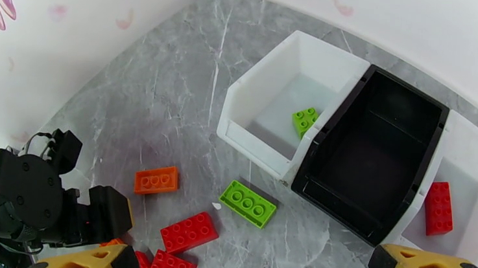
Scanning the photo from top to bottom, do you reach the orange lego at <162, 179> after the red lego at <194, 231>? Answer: No
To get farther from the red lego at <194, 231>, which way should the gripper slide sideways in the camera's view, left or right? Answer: Right
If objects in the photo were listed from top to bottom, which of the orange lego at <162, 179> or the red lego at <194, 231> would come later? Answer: The red lego
